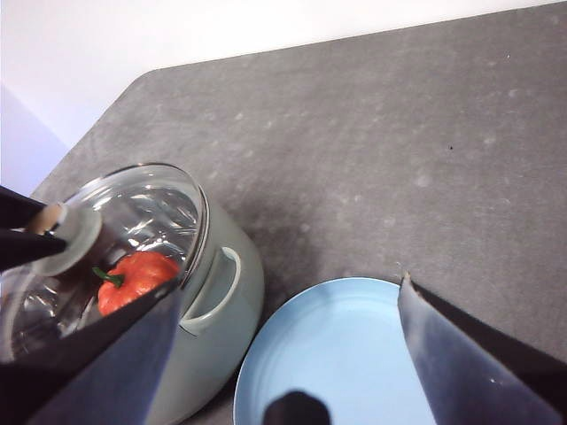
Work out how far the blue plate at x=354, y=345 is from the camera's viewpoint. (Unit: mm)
366 millimetres

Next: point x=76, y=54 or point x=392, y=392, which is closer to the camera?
Point x=392, y=392

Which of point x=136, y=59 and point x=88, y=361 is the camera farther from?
Point x=136, y=59

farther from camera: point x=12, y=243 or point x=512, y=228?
Point x=512, y=228

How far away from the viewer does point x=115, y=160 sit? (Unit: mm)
775 millimetres

